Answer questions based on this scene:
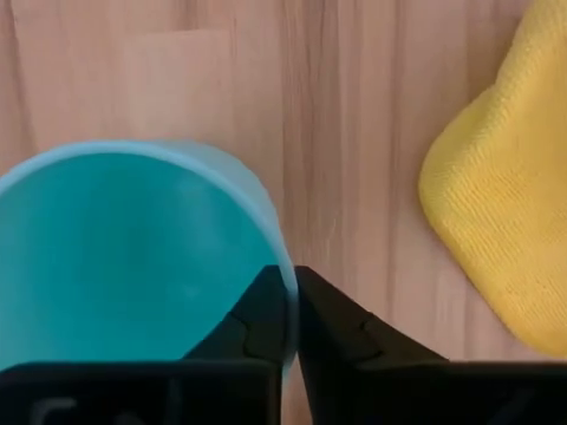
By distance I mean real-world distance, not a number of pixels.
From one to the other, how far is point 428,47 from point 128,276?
171 mm

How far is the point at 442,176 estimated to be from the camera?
17.2cm

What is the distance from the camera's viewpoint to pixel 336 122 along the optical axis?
0.618ft

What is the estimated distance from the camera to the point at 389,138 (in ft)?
0.631

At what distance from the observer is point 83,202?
13.1 cm

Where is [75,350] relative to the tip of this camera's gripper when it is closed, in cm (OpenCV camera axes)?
(-7.0, 2.5, 0.8)

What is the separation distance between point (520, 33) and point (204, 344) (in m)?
0.155

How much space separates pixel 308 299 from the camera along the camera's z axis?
86mm

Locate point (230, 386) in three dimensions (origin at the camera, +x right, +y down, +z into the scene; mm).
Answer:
(-5, 16, 36)

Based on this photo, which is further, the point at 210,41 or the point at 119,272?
the point at 210,41

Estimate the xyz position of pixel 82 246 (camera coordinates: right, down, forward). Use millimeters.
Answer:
(-73, 12, 135)

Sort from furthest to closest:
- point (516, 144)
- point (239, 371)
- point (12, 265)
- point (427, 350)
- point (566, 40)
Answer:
point (516, 144)
point (566, 40)
point (12, 265)
point (427, 350)
point (239, 371)

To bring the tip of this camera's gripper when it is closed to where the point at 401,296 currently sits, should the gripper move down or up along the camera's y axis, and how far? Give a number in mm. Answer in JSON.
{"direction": "down", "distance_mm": 26}

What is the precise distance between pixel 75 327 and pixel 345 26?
16.9 cm

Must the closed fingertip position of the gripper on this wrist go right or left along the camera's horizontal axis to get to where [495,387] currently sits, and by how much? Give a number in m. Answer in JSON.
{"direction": "right", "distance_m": 0.017}

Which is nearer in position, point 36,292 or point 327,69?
point 36,292

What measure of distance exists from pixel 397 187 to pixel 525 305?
8.5 cm

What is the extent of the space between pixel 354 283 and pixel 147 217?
11.0 centimetres

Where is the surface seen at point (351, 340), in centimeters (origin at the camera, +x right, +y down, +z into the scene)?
(1.1, 2.2, 6.6)

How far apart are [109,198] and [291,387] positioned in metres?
0.142

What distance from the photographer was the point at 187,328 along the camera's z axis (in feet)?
0.506

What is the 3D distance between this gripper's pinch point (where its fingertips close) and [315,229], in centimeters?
8.9

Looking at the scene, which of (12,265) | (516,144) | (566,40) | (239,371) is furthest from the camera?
(516,144)

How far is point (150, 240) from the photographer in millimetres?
164

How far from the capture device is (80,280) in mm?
132

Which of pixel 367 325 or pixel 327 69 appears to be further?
pixel 327 69

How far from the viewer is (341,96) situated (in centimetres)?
18.6
